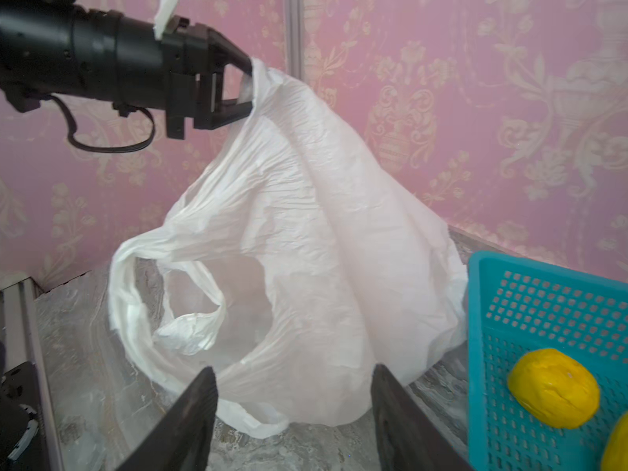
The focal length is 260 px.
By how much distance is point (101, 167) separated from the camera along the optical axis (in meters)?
0.489

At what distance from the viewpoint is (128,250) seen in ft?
0.408

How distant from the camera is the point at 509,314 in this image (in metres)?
0.430

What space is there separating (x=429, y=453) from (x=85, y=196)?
2.150ft

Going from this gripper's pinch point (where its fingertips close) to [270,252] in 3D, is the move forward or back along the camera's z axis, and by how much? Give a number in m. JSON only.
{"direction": "forward", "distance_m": 0.098}

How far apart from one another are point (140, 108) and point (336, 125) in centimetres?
16.7

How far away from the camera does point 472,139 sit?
0.568 m

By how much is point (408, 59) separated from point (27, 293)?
34.24 inches

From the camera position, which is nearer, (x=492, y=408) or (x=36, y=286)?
(x=492, y=408)

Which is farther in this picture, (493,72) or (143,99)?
(493,72)

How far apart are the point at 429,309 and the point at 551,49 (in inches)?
17.78

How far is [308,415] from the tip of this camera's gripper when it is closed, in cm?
16.8

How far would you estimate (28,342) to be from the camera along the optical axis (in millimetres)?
373

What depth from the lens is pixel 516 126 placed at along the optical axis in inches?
20.22

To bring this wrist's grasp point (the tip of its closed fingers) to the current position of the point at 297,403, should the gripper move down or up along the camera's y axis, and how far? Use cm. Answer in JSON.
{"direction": "down", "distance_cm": 8.1}

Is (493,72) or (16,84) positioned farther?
(493,72)

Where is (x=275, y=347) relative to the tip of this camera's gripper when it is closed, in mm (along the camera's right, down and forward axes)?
(-20, 25, 92)

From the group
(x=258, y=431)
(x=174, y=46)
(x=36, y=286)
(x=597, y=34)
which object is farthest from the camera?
(x=36, y=286)

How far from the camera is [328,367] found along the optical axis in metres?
0.226

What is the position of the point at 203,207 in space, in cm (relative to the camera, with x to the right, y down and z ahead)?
(-6.9, -1.6, 15.7)

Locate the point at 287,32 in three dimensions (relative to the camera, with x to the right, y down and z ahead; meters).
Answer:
(-0.073, -0.495, 0.680)

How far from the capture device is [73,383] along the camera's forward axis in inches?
13.13

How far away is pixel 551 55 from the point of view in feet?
1.474

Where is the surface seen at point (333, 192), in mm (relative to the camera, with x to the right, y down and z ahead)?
(17, -38, 250)

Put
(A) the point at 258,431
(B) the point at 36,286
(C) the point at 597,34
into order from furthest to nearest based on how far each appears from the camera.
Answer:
(B) the point at 36,286, (C) the point at 597,34, (A) the point at 258,431

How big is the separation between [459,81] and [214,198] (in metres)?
0.572

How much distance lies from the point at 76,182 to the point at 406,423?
0.640 m
